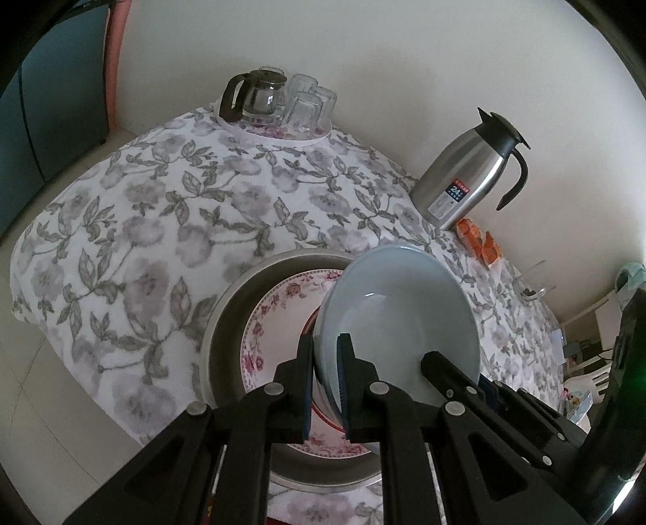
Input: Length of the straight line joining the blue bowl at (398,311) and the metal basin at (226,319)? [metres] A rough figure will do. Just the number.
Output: 0.14
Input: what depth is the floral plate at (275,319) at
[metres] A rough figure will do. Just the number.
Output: 0.23
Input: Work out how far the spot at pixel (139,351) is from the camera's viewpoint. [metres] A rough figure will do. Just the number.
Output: 0.19
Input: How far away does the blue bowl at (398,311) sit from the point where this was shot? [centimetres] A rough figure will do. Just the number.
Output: 16
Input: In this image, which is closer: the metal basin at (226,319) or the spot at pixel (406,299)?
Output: spot at pixel (406,299)
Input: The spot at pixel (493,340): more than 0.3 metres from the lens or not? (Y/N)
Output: Y
